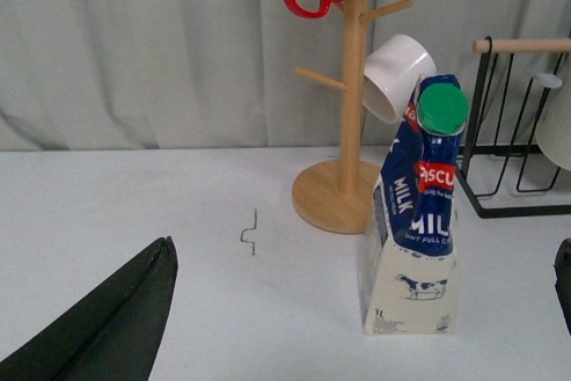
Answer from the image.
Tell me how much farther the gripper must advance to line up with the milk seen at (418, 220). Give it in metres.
0.154 m forward.
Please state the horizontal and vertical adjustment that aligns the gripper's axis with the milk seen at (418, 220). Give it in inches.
In the gripper's frame, pointing the fingers straight at the milk seen at (418, 220) calls for a shift of 2.2 in to the right and 4.7 in down.
